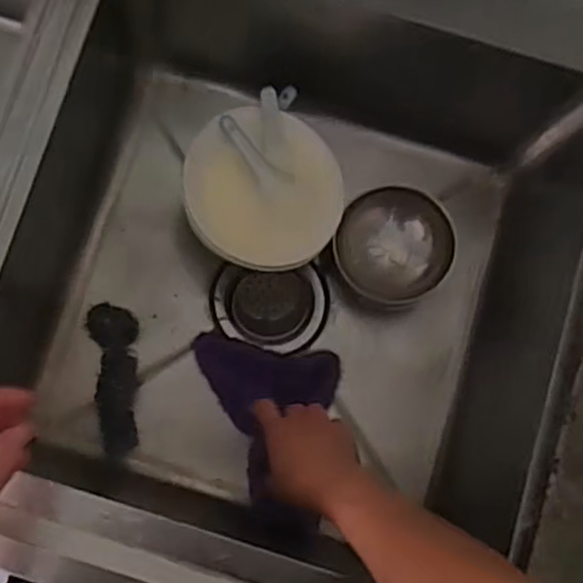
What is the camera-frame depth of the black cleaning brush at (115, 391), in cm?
70.4
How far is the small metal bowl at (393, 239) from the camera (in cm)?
70.8
